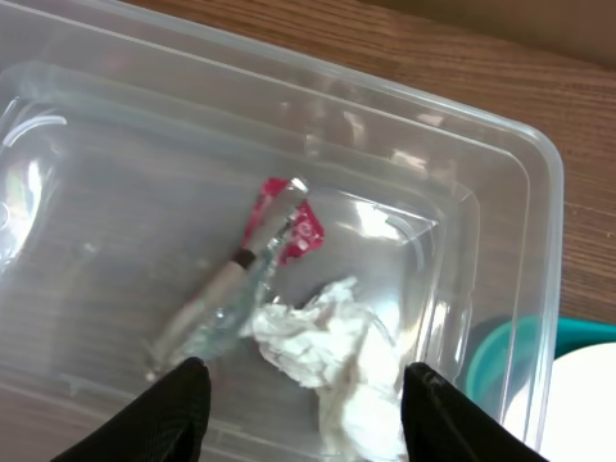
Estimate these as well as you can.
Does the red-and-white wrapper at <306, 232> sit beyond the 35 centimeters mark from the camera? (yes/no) no
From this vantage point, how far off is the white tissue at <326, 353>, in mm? I'd estimate 208 millimeters.
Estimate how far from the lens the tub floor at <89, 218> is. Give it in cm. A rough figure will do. I'd estimate 26 centimeters.
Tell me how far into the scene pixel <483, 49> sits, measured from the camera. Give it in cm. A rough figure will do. 31 centimeters or so.
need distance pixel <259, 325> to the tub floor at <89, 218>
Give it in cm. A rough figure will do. Somewhere around 13 centimeters.
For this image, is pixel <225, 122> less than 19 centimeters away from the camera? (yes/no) no
